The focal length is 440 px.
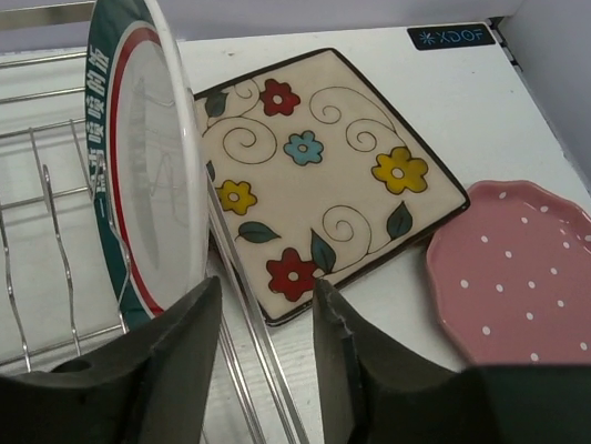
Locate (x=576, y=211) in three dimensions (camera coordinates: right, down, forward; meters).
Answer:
(0.261, -0.009, 0.408)

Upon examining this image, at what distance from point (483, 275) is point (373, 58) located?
0.836 feet

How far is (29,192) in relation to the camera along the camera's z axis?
1.097 ft

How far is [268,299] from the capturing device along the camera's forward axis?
1.008 feet

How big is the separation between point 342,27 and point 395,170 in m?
0.200

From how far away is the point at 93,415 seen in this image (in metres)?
0.048

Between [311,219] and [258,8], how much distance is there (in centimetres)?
22.9

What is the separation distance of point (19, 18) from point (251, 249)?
0.210 metres

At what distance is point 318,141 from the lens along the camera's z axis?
0.393 metres

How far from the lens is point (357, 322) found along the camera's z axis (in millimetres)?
104

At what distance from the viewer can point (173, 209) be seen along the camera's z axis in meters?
0.208

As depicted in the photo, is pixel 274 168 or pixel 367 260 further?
pixel 274 168

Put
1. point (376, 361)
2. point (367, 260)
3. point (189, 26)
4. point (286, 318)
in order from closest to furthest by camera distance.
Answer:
point (376, 361) → point (286, 318) → point (367, 260) → point (189, 26)

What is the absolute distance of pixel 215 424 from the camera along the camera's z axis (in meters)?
0.291

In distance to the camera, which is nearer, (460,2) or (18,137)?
(18,137)

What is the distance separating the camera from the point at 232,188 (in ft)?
1.163

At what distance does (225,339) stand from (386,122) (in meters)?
0.241

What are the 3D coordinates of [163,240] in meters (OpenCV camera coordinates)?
(-0.069, 0.010, 0.226)

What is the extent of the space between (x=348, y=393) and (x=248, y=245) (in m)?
0.261

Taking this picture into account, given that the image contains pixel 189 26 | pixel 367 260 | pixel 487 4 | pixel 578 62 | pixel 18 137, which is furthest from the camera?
pixel 487 4

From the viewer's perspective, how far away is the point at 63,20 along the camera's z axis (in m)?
0.279

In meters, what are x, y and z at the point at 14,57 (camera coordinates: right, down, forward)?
(-0.251, -0.147, 0.385)
